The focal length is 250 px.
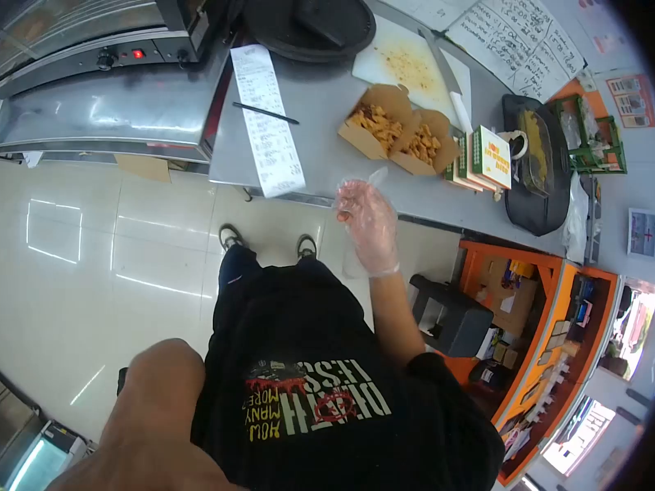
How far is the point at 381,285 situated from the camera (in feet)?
1.245

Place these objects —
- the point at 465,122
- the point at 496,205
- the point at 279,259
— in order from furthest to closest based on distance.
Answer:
the point at 279,259 → the point at 496,205 → the point at 465,122

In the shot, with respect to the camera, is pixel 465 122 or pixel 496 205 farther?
pixel 496 205

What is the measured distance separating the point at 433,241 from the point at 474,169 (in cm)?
123.1

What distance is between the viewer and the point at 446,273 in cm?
160.9

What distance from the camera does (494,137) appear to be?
1.345 feet

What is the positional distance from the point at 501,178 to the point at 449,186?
147 mm

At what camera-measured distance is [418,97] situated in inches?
19.80

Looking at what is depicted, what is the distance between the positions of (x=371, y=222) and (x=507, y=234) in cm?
59.6

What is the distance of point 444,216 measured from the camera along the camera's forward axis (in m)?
0.556

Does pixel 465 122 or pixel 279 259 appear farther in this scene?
pixel 279 259

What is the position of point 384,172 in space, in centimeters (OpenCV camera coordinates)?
(8.4, -10.4, 34.9)

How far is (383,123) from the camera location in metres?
0.443

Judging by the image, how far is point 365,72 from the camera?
461 mm

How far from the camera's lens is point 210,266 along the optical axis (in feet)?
4.003

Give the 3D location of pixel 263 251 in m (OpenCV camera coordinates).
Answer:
(-0.347, 0.034, 1.337)

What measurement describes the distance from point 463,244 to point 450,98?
127.1 cm

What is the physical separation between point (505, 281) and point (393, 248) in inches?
56.49

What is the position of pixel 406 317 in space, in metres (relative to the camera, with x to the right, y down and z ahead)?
(0.131, 0.117, 0.384)

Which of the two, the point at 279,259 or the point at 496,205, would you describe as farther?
the point at 279,259

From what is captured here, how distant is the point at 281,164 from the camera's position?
43.7cm

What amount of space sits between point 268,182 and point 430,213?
36.3cm

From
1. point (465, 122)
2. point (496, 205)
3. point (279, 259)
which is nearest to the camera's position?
point (465, 122)
